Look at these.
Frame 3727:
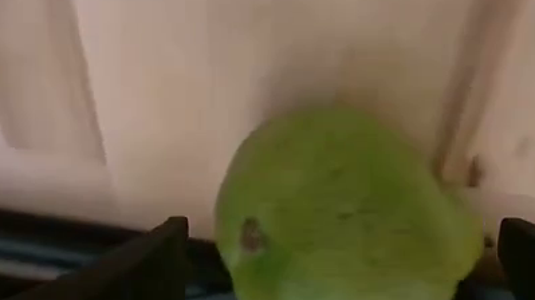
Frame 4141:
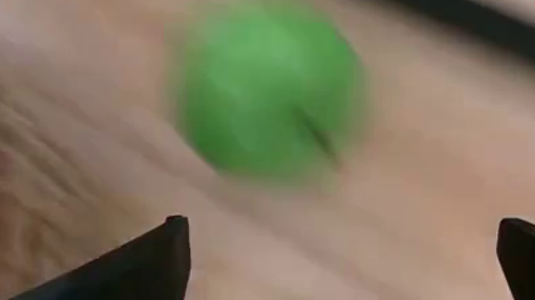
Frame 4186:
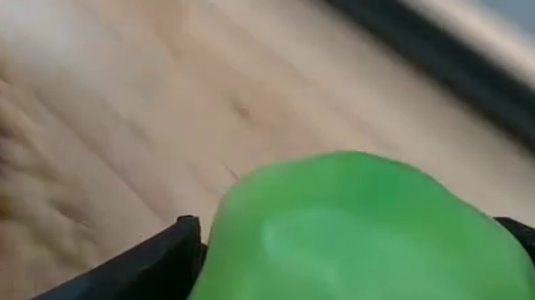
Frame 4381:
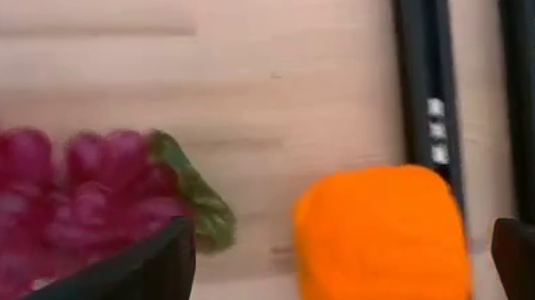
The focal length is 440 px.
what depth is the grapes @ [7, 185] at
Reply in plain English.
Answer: 167 mm from the camera.
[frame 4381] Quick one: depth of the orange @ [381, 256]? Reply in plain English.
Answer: Estimated at 160 mm.
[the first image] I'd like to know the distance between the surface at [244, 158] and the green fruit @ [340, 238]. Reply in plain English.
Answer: roughly 41 mm
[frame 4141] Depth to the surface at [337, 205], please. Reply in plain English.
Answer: Roughly 228 mm.
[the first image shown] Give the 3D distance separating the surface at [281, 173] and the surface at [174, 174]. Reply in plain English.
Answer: Close to 82 mm.
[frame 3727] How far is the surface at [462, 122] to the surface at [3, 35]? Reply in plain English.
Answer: Estimated: 170 mm.
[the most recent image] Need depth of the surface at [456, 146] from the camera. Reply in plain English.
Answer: Looks like 196 mm.
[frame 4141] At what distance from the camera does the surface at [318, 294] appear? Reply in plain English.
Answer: Roughly 226 mm.
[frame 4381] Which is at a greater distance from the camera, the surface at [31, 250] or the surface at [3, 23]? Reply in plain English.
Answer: The surface at [3, 23] lies farther out.
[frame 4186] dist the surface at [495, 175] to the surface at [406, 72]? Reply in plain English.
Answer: Roughly 65 mm.
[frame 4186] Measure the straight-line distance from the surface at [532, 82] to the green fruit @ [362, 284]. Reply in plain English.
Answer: Around 177 mm.
